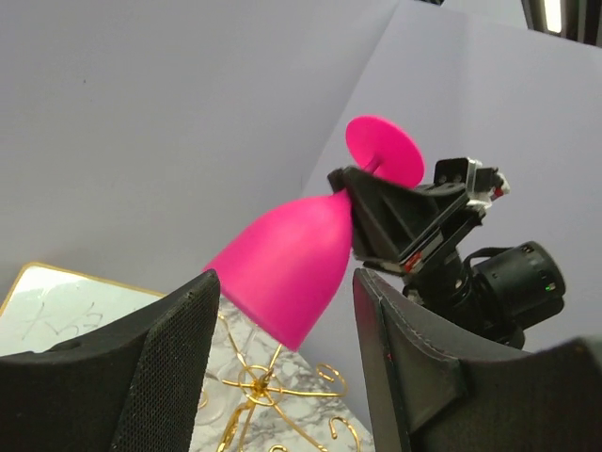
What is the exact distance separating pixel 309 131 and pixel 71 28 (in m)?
0.569

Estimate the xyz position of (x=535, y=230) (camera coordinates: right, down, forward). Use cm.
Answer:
(45.6, -0.1, 72.1)

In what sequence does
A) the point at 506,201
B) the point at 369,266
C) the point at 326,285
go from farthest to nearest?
the point at 506,201, the point at 369,266, the point at 326,285

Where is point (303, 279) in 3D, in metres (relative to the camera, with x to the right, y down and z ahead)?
(-0.001, 0.030, 0.229)

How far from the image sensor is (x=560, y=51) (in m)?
0.687

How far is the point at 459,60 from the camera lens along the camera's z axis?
2.637 ft

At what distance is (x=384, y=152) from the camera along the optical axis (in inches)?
11.41

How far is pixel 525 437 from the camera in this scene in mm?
43

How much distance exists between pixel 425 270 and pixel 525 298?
101 mm

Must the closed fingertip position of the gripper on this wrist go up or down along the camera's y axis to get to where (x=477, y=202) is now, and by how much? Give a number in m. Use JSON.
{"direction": "up", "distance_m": 0.042}

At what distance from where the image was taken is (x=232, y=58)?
0.706m

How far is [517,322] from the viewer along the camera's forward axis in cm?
33.1

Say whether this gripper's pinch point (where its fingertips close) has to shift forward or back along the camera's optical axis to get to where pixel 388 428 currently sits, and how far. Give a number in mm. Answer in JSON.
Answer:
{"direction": "back", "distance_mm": 55}

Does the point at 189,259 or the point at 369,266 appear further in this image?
the point at 189,259

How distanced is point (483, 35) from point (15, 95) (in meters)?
0.858

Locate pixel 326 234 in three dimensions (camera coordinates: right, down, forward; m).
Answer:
(0.015, 0.003, 0.243)

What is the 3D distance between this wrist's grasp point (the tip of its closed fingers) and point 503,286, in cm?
25.3

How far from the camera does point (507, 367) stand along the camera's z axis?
0.141 feet

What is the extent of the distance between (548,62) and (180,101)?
2.315ft

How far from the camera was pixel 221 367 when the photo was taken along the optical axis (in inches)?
34.00

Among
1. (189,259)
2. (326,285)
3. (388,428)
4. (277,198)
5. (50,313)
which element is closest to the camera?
(388,428)

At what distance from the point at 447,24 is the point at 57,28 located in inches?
29.74

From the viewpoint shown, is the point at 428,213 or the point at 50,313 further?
the point at 50,313

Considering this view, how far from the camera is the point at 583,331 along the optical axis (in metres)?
0.679

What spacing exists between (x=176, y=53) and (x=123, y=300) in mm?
475

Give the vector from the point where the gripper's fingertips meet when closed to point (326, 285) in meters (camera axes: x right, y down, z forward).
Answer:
(0.022, 0.017, 0.091)

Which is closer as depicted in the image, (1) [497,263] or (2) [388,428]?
(2) [388,428]
